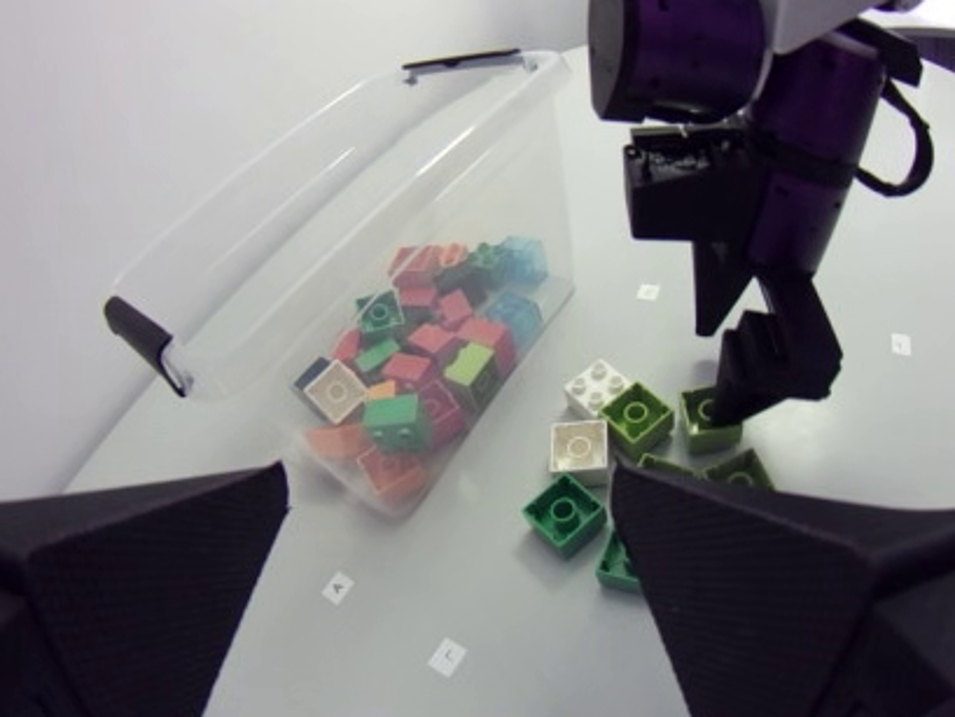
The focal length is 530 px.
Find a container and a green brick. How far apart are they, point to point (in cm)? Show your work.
Container: pixel (346, 297), depth ≈ 21.8 cm
Green brick: pixel (566, 512), depth ≈ 26.7 cm
Offset across the image ≈ 15.2 cm
Depth offset = 26.7 - 21.8 = 4.9 cm
Total distance = √(offset across the image² + depth offset²) = √(15.2² + 4.9²) = 16.0 cm
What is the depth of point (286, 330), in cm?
18.6
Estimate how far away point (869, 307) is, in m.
0.284
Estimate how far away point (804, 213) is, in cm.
17.7
